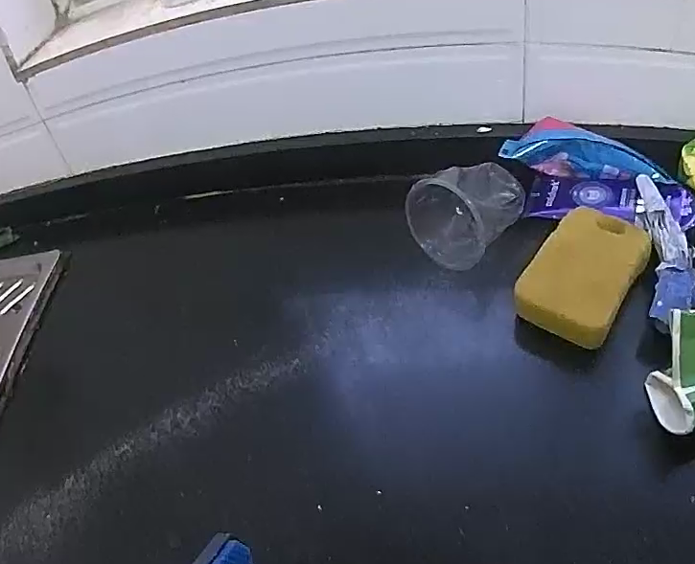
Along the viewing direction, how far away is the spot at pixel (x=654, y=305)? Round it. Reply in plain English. Depth: 33 centimeters.
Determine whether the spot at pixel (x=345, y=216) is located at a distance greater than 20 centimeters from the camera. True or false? True
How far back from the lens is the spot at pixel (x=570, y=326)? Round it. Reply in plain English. Around 34 centimeters.
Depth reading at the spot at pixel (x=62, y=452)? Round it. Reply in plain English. 38 centimeters from the camera.
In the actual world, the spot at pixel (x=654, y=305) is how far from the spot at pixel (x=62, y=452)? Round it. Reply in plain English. The distance is about 42 centimeters.
